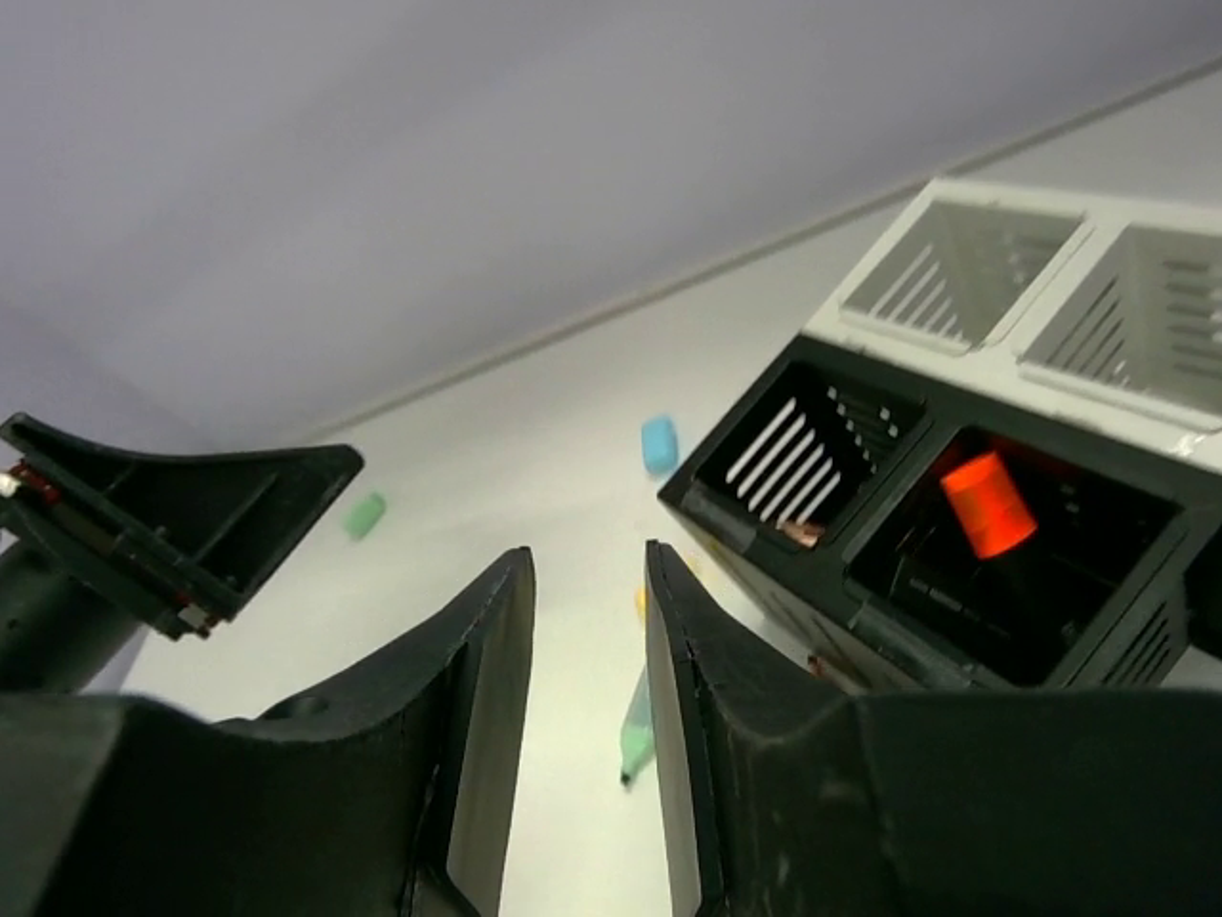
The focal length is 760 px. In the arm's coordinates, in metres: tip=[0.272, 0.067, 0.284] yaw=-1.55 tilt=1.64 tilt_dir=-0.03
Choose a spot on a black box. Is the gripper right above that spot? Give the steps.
Black box: at (734, 505)
Spot straight below the gripper: (945, 894)
Error right in the picture ≈ -0.016 m
Error up in the picture ≈ 0.120 m
Picture right, in the arm's axes = (cos(yaw), sin(yaw)) = (cos(-1.55), sin(-1.55)) = (0.021, -1.000)
Picture up, in the arm's axes = (-sin(yaw), cos(yaw)) = (1.000, 0.021)
Move = error right · picture right + error up · picture up = -0.016 · (0.021, -1.000) + 0.120 · (1.000, 0.021) = (0.120, 0.019) m
Target = tip + move = (0.272, 0.067) + (0.120, 0.019) = (0.392, 0.086) m
Length of the move = √(0.120² + 0.019²) = 0.121 m
Lined up (within 0.02 m)? 0.121 ≥ 0.02, so no
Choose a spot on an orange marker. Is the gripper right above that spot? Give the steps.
Orange marker: at (986, 501)
Spot straight below the gripper: (945, 894)
Error right in the picture ≈ 0.074 m
Error up in the picture ≈ 0.088 m
Picture right, in the arm's axes = (cos(yaw), sin(yaw)) = (cos(-1.55), sin(-1.55)) = (0.021, -1.000)
Picture up, in the arm's axes = (-sin(yaw), cos(yaw)) = (1.000, 0.021)
Move = error right · picture right + error up · picture up = 0.074 · (0.021, -1.000) + 0.088 · (1.000, 0.021) = (0.090, -0.072) m
Target = tip + move = (0.272, 0.067) + (0.090, -0.072) = (0.362, -0.005) m
Length of the move = √(0.090² + (-0.072)²) = 0.115 m
Lined up (within 0.02 m)? 0.115 ≥ 0.02, so no
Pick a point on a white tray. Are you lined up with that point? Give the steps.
White tray: at (1047, 287)
Spot straight below the gripper: (945, 894)
Error right in the picture ≈ 0.127 m
Error up in the picture ≈ 0.165 m
Picture right, in the arm's axes = (cos(yaw), sin(yaw)) = (cos(-1.55), sin(-1.55)) = (0.021, -1.000)
Picture up, in the arm's axes = (-sin(yaw), cos(yaw)) = (1.000, 0.021)
Move = error right · picture right + error up · picture up = 0.127 · (0.021, -1.000) + 0.165 · (1.000, 0.021) = (0.168, -0.124) m
Target = tip + move = (0.272, 0.067) + (0.168, -0.124) = (0.440, -0.057) m
Length of the move = √(0.168² + (-0.124)²) = 0.209 m
Lined up (within 0.02 m)? 0.209 ≥ 0.02, so no
